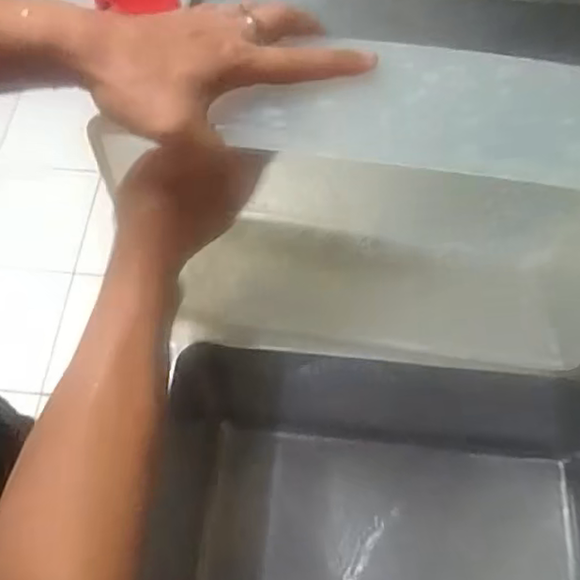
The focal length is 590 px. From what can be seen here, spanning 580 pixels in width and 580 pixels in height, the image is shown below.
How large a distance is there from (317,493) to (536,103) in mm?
654

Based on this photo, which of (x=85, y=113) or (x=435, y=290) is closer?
(x=435, y=290)

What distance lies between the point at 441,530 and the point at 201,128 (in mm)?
727

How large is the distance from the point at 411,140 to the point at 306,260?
10.35 inches

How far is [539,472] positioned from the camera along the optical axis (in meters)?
0.862

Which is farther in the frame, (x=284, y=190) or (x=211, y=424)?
(x=211, y=424)

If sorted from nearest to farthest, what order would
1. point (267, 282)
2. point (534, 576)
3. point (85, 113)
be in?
point (267, 282)
point (534, 576)
point (85, 113)

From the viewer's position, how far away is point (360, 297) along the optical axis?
56.7 centimetres

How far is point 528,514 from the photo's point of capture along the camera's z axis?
33.15 inches

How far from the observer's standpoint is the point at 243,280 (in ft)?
1.898

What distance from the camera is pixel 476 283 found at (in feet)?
1.831

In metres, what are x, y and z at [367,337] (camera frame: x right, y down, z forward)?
(0.072, 0.043, 0.552)

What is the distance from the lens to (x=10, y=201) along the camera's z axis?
1.813 metres

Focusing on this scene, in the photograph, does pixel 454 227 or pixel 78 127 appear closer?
pixel 454 227

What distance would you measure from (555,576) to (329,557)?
0.290 meters

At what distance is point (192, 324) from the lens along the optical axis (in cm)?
55.6

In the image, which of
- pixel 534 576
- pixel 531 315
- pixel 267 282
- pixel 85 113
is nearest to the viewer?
pixel 531 315

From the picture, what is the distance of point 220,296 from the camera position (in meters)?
0.571

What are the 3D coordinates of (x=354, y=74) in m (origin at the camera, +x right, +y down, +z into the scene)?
(0.040, -0.134, 0.360)

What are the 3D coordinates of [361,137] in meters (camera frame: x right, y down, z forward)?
(0.042, -0.089, 0.339)

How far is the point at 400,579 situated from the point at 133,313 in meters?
0.643

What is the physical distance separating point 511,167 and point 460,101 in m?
0.055

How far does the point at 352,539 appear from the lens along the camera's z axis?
83.3 centimetres
